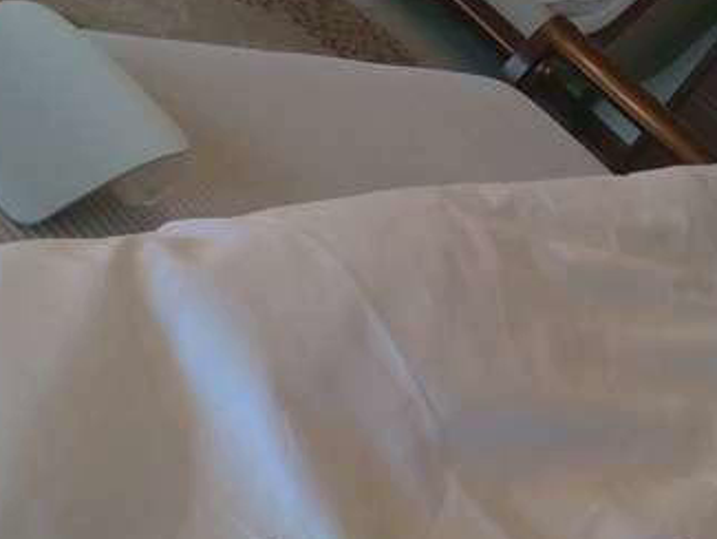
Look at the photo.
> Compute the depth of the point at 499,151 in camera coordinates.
~136.9 cm.
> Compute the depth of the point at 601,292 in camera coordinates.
~62.9 cm.
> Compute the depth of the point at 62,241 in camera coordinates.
~34.8 cm.
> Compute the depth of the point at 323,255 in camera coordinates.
~41.7 cm.
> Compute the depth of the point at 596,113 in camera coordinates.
~332.8 cm.
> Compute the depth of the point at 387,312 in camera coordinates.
~41.9 cm.
